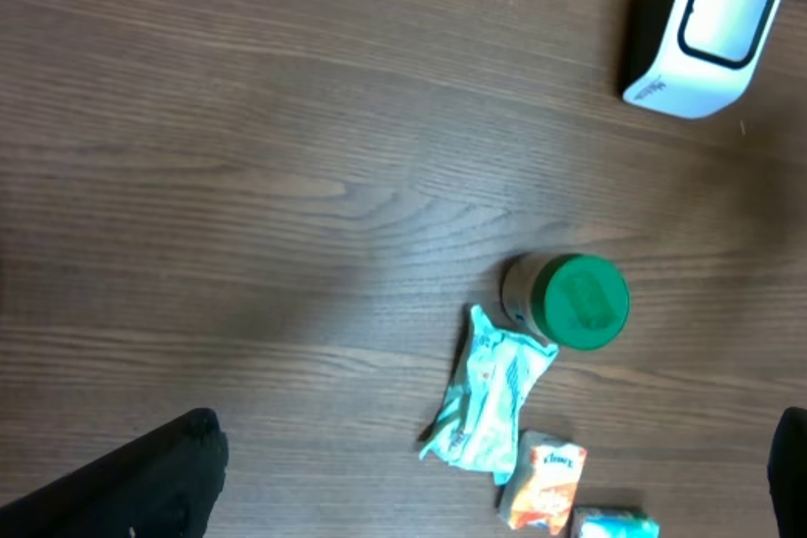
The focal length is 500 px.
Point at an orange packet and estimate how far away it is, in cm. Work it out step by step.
Location: (538, 493)
Edge pixels: (514, 476), (574, 495)
Apparent span = sqrt((574 - 514)^2 + (495 - 476)^2) = 63 px
Actual span: about 5.2 cm
Depth = focal length * actual span / apparent span = 500 * 5.2 / 63 = 41.3 cm
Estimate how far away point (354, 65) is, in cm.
37.5
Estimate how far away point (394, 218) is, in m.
0.386
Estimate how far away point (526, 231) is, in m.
0.417
